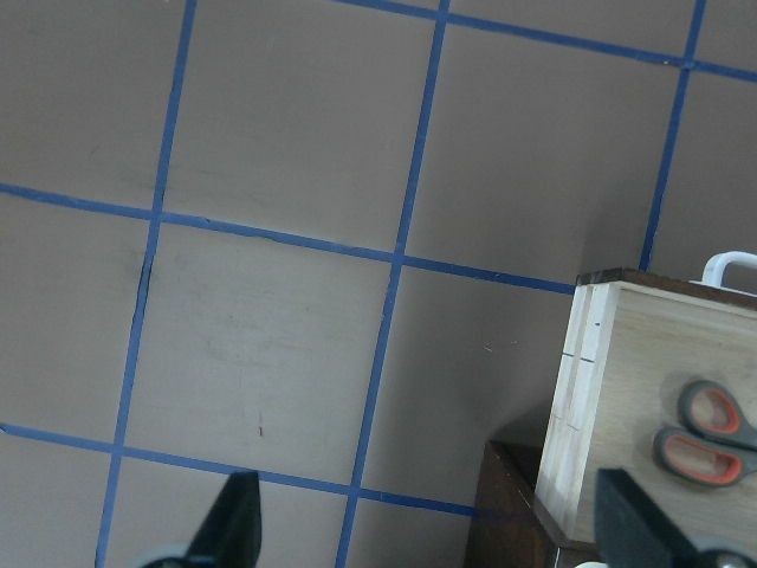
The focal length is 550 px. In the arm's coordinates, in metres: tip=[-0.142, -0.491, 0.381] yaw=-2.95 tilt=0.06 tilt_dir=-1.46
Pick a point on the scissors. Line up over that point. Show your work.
Scissors: pixel (713, 454)
Going straight down, the gripper lands at: (392, 326)
Error right in the image ≈ 0.249 m
Error up in the image ≈ -0.088 m
Image right, in the arm's axes = (cos(yaw), sin(yaw)) = (cos(-2.95), sin(-2.95)) = (-0.982, -0.190)
Image up, in the arm's axes = (-sin(yaw), cos(yaw)) = (0.190, -0.982)
Move = error right × image right + error up × image up = 0.249 × (-0.982, -0.190) + (-0.088) × (0.190, -0.982) = (-0.261, 0.039) m
Goal = tip + move = (-0.142, -0.491) + (-0.261, 0.039) = (-0.403, -0.452) m
Distance to move = √((-0.261)² + 0.039²) = 0.264 m
Lined up to begin with (within 0.02 m)? 0.264 ≥ 0.02, so no
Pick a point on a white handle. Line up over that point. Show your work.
White handle: pixel (716, 265)
Going straight down, the gripper lands at: (392, 326)
Error right in the image ≈ 0.233 m
Error up in the image ≈ 0.061 m
Image right, in the arm's axes = (cos(yaw), sin(yaw)) = (cos(-2.95), sin(-2.95)) = (-0.982, -0.190)
Image up, in the arm's axes = (-sin(yaw), cos(yaw)) = (0.190, -0.982)
Move = error right × image right + error up × image up = 0.233 × (-0.982, -0.190) + 0.061 × (0.190, -0.982) = (-0.217, -0.104) m
Goal = tip + move = (-0.142, -0.491) + (-0.217, -0.104) = (-0.359, -0.595) m
Distance to move = √((-0.217)² + (-0.104)²) = 0.241 m
Lined up to begin with (within 0.02 m)? 0.241 ≥ 0.02, so no
